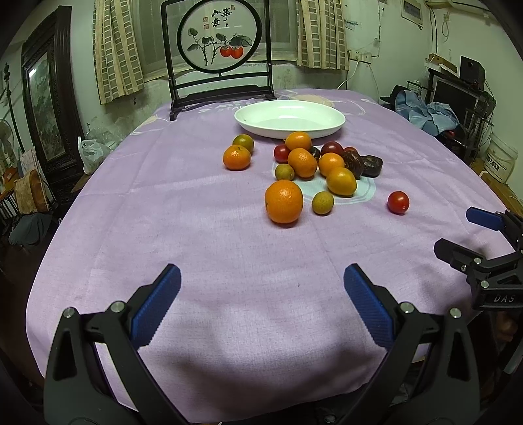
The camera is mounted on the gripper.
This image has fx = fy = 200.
viewer distance to the large orange - 20.0 centimetres.
the large orange grip opening - 3.9 centimetres.
further back: the empty white plate or the purple cloth - The empty white plate.
depth reading for the dark stand - 50.0 centimetres.
